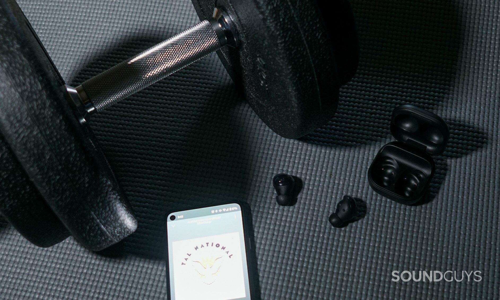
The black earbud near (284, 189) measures sixteen millimetres across.
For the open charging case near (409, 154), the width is forty-three millimetres.
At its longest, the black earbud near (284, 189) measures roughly twenty-six millimetres.
